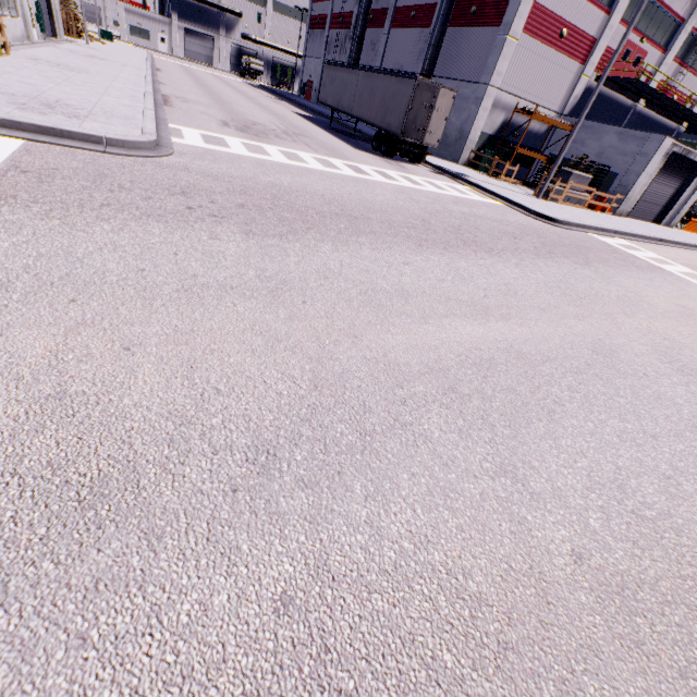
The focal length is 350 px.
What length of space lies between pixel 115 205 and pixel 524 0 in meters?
27.9

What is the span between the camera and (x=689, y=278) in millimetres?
13656

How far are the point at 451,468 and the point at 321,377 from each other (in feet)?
4.98

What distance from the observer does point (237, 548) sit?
217 centimetres

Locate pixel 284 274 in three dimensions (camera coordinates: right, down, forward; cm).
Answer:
(-97, -111, 529)

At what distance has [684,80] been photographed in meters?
29.7

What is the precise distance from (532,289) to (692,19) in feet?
121

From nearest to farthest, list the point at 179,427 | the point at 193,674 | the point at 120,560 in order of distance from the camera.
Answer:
the point at 193,674 < the point at 120,560 < the point at 179,427

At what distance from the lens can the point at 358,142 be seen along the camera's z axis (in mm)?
23812

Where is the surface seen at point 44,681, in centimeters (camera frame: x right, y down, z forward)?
(-136, 148, 155)

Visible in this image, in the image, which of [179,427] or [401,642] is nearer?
[401,642]

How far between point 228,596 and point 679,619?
3158 millimetres

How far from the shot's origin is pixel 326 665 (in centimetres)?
183

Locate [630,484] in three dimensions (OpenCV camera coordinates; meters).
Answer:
(2.83, 1.36, 3.51)

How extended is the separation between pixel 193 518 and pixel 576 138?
34.4 meters

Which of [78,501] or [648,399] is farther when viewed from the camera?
[648,399]

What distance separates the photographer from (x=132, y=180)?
692 centimetres

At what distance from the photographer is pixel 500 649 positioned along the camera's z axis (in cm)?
209

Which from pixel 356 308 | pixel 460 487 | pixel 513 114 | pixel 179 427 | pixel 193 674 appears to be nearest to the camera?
pixel 193 674

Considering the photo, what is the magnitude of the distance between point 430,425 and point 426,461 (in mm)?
464

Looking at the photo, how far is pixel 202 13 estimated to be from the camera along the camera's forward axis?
6191 centimetres

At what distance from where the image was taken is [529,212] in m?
16.3

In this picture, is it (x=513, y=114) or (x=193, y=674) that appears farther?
(x=513, y=114)
